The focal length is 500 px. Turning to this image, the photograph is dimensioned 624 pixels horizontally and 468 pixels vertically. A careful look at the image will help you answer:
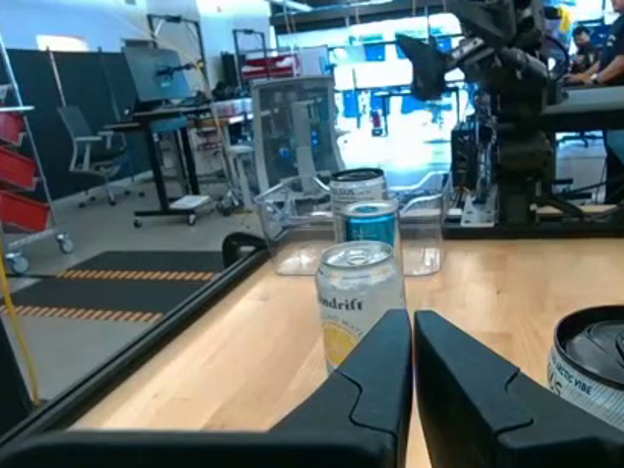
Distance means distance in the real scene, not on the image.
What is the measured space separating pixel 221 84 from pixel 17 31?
1480 millimetres

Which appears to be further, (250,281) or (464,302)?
(250,281)

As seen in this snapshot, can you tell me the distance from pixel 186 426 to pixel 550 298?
379 mm

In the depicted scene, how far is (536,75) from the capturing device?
22.46 inches

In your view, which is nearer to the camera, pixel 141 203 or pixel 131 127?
pixel 131 127

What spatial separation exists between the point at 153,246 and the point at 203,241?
33.0cm

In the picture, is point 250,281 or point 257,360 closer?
point 257,360

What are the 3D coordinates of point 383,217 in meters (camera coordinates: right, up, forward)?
(0.063, 0.014, 0.423)

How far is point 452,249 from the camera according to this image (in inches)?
27.09

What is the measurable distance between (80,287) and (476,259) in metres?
2.527

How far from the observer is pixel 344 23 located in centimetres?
419.5

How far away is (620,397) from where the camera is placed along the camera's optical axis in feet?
0.407

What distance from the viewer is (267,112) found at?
7.999 feet

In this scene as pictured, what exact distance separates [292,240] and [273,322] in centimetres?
27.2

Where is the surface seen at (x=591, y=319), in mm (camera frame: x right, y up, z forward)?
(93, -29, 154)

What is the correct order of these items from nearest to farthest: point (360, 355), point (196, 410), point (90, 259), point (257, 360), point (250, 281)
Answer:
1. point (360, 355)
2. point (196, 410)
3. point (257, 360)
4. point (250, 281)
5. point (90, 259)

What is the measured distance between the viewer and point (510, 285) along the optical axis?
55.0 cm

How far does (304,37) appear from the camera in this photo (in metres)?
4.377

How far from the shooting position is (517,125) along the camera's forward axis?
25.80 inches

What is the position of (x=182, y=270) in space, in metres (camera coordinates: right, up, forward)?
(-0.677, -0.196, 2.727)

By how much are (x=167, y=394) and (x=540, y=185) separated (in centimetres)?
56.3

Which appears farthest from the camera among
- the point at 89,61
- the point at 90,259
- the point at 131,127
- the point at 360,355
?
the point at 89,61

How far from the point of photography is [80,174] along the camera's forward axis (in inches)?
159.28
